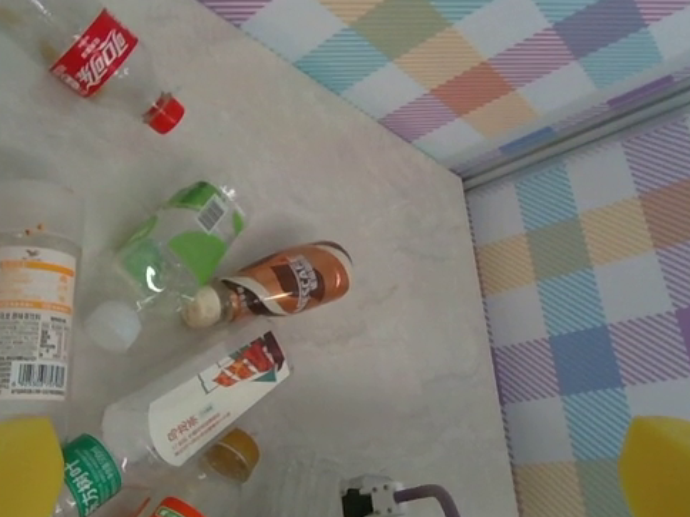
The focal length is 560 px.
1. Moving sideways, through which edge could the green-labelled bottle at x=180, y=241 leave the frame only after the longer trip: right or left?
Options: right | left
right
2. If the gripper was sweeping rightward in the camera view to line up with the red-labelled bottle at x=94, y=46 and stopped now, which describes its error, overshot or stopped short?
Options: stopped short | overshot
overshot
